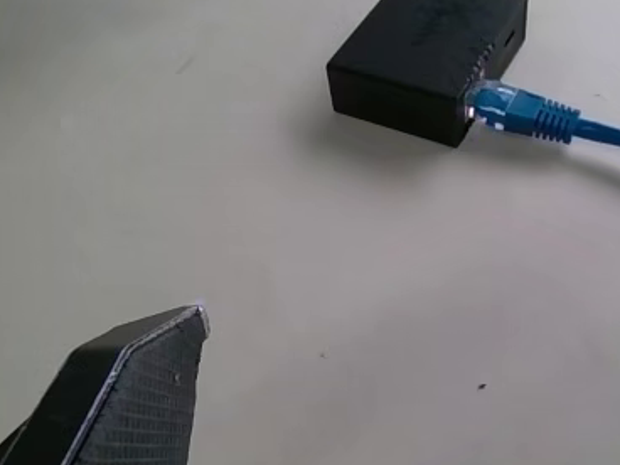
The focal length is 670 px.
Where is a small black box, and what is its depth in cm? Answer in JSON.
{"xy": [442, 32], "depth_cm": 21.6}
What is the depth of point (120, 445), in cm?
6.9
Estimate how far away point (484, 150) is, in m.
0.210
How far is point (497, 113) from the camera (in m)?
0.203
